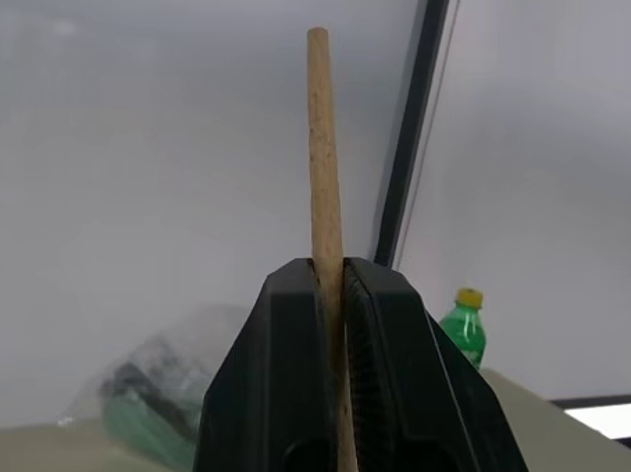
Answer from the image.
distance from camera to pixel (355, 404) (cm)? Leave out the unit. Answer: 7.8
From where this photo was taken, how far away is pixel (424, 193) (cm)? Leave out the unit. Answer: 93.1
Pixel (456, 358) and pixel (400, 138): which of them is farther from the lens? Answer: pixel (400, 138)
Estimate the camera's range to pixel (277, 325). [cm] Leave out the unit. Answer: 7.1
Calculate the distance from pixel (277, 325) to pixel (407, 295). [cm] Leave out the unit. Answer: 2.0
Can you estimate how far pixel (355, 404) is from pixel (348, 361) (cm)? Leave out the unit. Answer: 1.1
